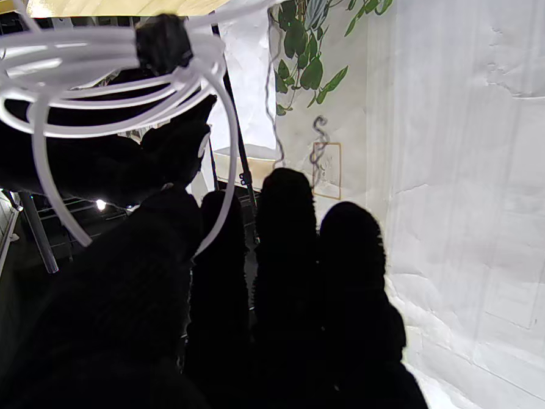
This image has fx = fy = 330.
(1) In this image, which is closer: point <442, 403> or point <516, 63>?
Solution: point <516, 63>
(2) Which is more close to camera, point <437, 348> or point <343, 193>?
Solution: point <437, 348>
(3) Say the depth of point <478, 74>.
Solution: 532 mm
